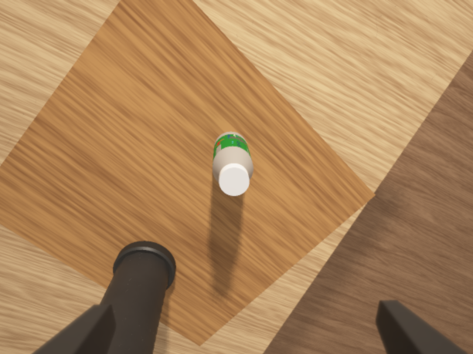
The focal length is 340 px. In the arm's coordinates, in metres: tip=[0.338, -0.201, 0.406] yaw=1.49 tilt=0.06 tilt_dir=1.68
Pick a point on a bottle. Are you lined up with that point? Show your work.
Bottle: pixel (232, 163)
Where the gripper would land: (227, 113)
Gap right in the picture ≈ 0.002 m
Gap up in the picture ≈ -0.030 m
Picture right, in the arm's axes = (cos(yaw), sin(yaw)) = (cos(1.49), sin(1.49)) = (0.081, 0.997)
Picture up, in the arm's axes = (-sin(yaw), cos(yaw)) = (-0.997, 0.081)
Move = gap right · picture right + gap up · picture up = 0.002 · (0.081, 0.997) + (-0.030) · (-0.997, 0.081) = (0.030, 0.000) m
Target = tip + move = (0.338, -0.201) + (0.030, 0.000) = (0.368, -0.201) m
Length of the move = √(0.030² + 0.000²) = 0.030 m
Lined up (within 0.02 m)? 0.030 ≥ 0.02, so no
